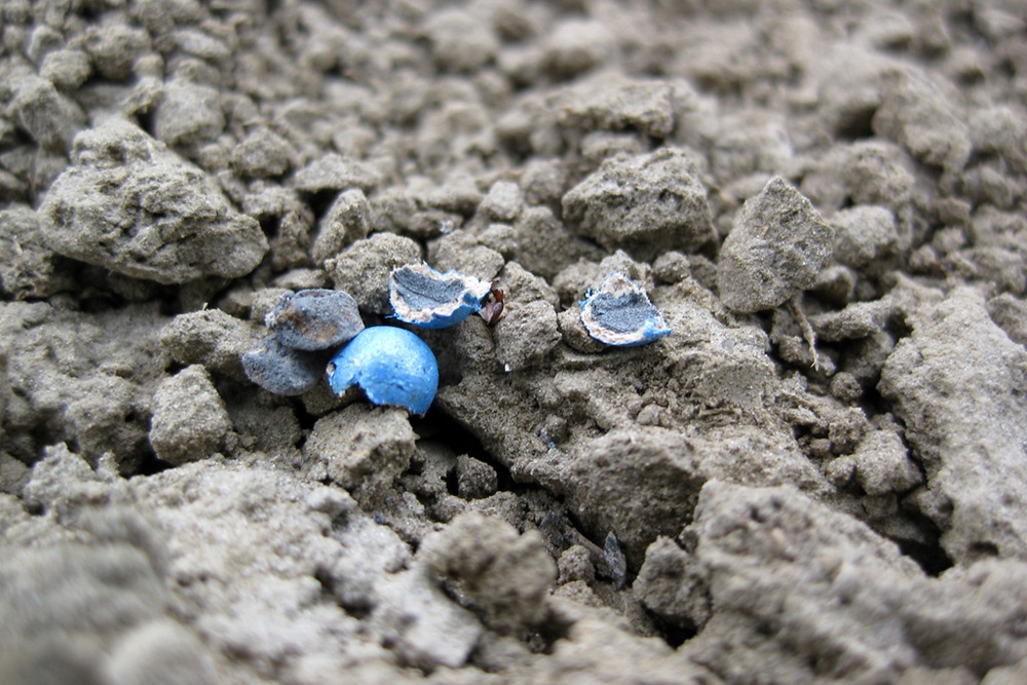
Measured point to point, the empty seed shell at pixel (434, 296) and the point at (796, 132) are three centimetres apart.
The distance from the camera to the gray dirt clump at pixel (146, 212) is six centimetres.
Seen from the camera, the point at (464, 354) lies at a depth of six centimetres.
The empty seed shell at pixel (434, 296) appears at a camera distance of six centimetres.
Comparing the point at (796, 132) with the point at (606, 492), the nearer to the camera is the point at (606, 492).
From the viewpoint of this photo, the blue seed fragment at pixel (387, 369) is five centimetres away.
